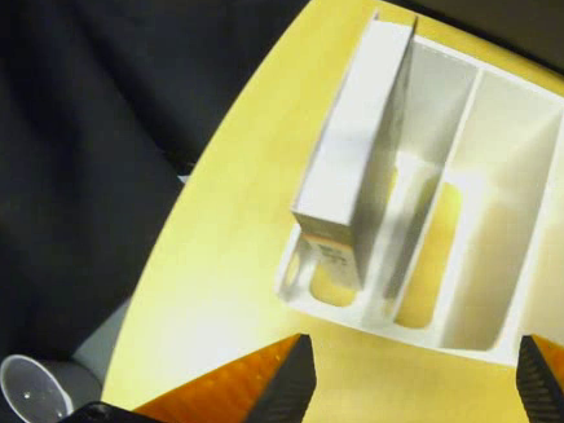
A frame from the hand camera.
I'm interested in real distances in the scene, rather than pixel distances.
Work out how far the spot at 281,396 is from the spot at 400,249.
around 12.7 in
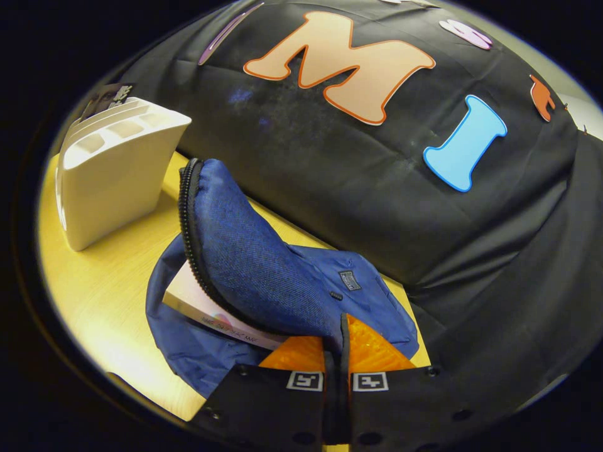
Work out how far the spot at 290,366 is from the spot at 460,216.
around 22.6 in
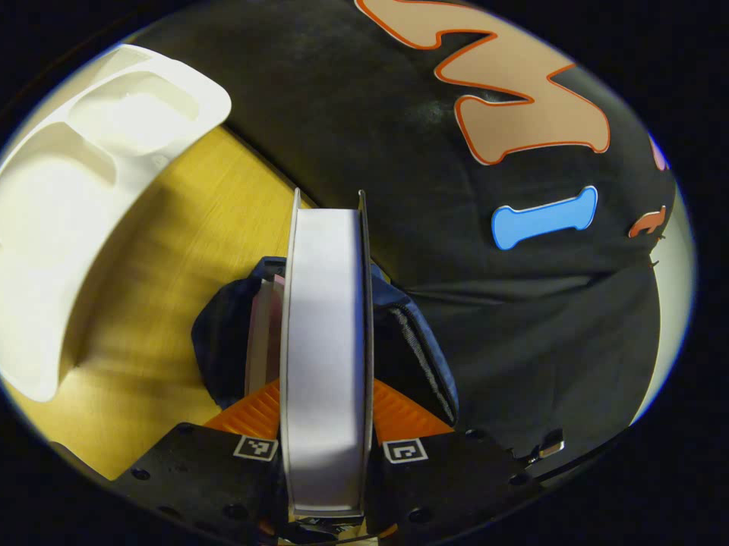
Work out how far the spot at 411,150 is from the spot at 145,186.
around 13.1 in
